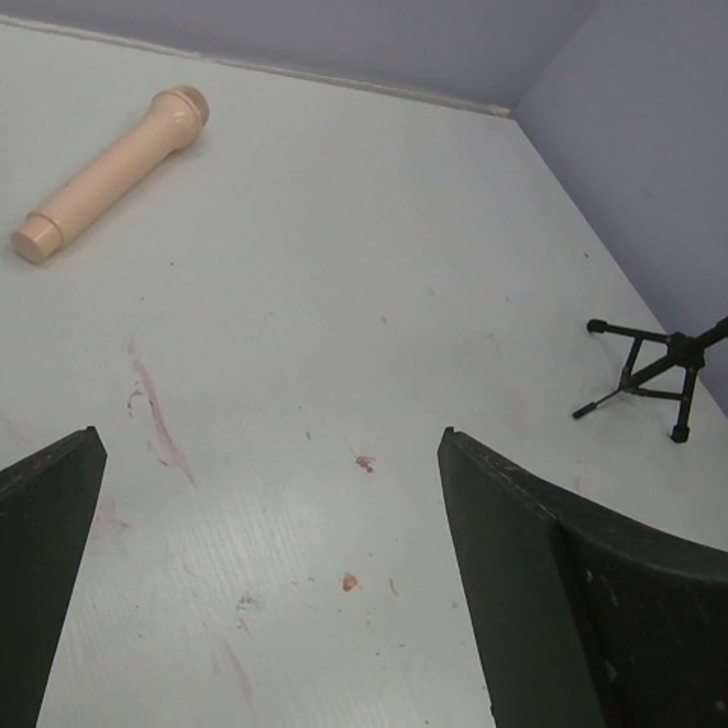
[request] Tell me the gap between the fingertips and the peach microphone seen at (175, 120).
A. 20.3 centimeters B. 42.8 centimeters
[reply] B
